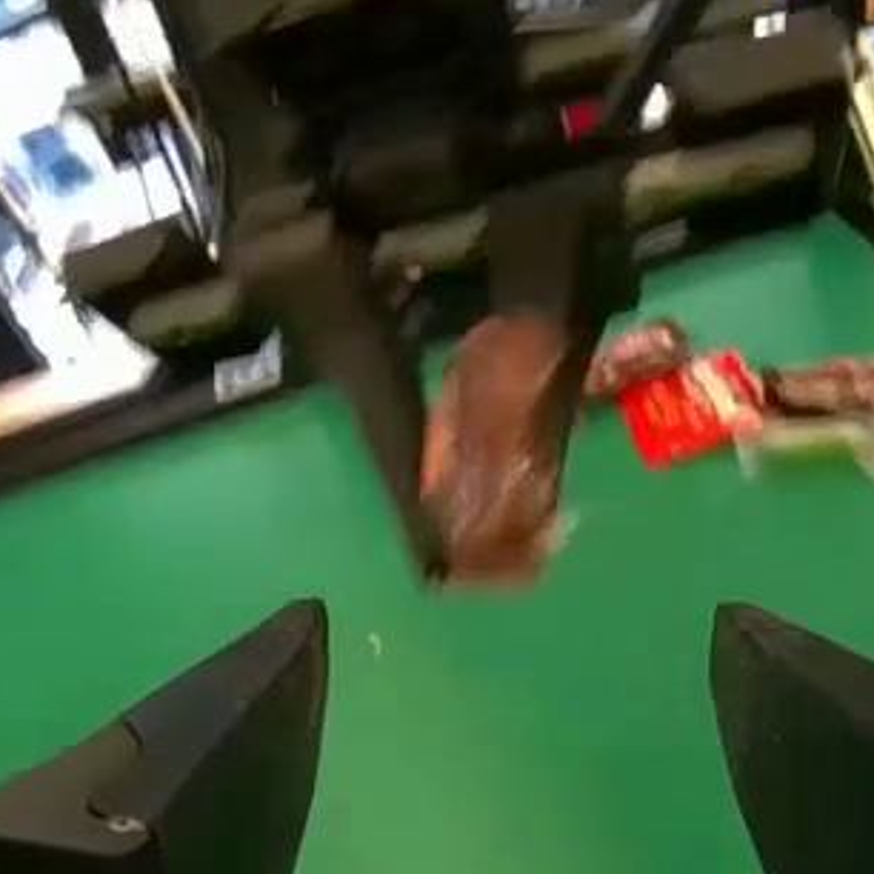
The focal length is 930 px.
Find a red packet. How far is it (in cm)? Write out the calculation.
Position in the image: (686, 409)
Opposite edges: (631, 436), (756, 380)
Size in pixels = √((756 − 631)² + (436 − 380)²) = 137 px
Real size ≈ 7.1 cm
Depth = focal length × real size ÷ size in pixels = 930 × 7.1 ÷ 137 = 48.2 cm
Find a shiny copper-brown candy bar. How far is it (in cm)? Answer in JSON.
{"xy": [849, 384], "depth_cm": 45.8}
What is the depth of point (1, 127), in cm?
307.9
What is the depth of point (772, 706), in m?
0.09
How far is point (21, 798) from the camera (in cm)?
6.3
